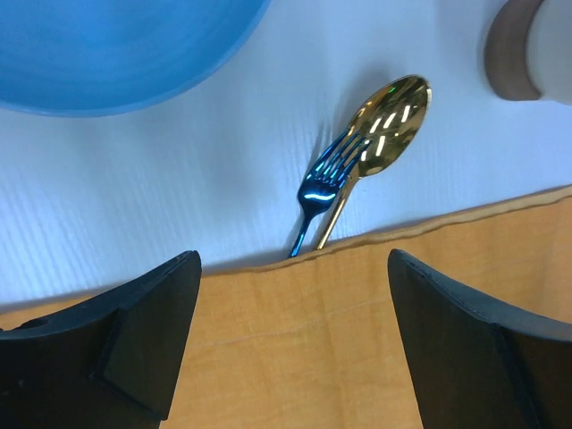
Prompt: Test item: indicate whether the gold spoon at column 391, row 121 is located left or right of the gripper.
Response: Right, as far as I can tell.

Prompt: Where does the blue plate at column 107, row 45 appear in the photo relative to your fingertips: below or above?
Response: The blue plate at column 107, row 45 appears above the fingertips in the photo.

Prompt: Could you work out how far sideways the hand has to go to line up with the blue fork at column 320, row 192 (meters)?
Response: Something like 0.017 meters to the right.

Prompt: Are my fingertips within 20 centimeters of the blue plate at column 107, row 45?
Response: yes

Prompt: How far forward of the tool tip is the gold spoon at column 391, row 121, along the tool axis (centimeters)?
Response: 8.8 centimeters forward.

